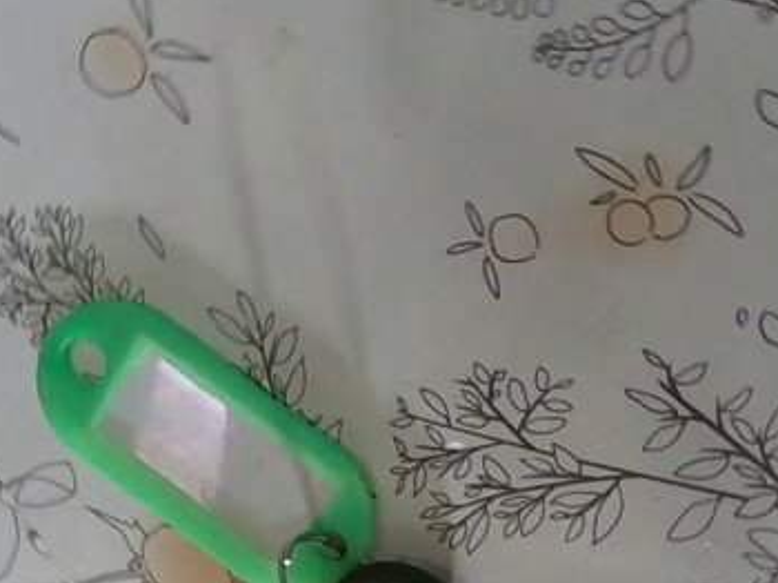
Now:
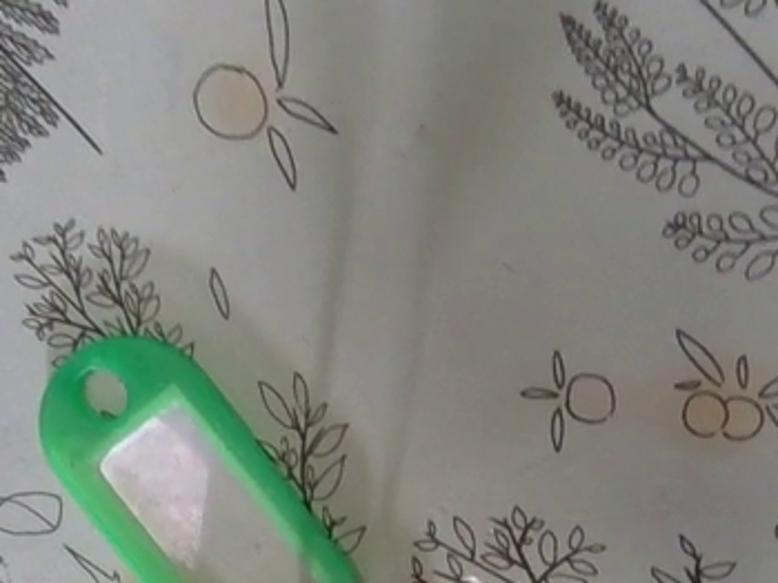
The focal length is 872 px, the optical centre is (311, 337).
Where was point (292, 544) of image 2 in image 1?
[289, 451]
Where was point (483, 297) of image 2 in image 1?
[384, 171]
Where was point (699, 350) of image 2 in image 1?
[604, 161]
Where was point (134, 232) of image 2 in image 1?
[65, 204]
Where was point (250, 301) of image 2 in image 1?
[179, 237]
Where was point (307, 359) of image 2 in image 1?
[245, 274]
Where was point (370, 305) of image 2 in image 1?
[284, 210]
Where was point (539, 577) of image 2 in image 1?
[517, 426]
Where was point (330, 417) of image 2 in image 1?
[279, 324]
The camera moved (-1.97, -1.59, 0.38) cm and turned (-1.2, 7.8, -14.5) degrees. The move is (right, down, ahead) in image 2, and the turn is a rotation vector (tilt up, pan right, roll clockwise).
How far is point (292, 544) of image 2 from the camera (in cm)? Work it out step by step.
Match in image 1: (289, 451)
Lens distortion: small
Corrected for the turn = (289, 451) rotated by (1.2, -7.8, 14.5) degrees = (144, 410)
Parallax in x = 144 - 292 = -148 px
Pixels from centre = 144 - 311 = -167 px
Depth = (focal length · move right - pixels from centre · move ahead) / parallax = (872 · (-1.97) - (-167) · 0.38) / (-148) = (-1717.84 - (-63.46)) / (-148) = -1654.38 / (-148) = 11.2 cm
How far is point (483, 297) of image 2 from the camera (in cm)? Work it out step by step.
Match in image 1: (384, 171)
Lens distortion: small
Corrected for the turn = (384, 171) rotated by (1.2, -7.8, 14.5) degrees = (308, 162)
Parallax in x = 308 - 483 = -175 px
Pixels from centre = 308 - 311 = -3 px
Depth = (focal length · move right - pixels from centre · move ahead) / parallax = (872 · (-1.97) - (-3) · 0.38) / (-175) = (-1717.84 - (-1.14)) / (-175) = -1716.7 / (-175) = 9.8 cm
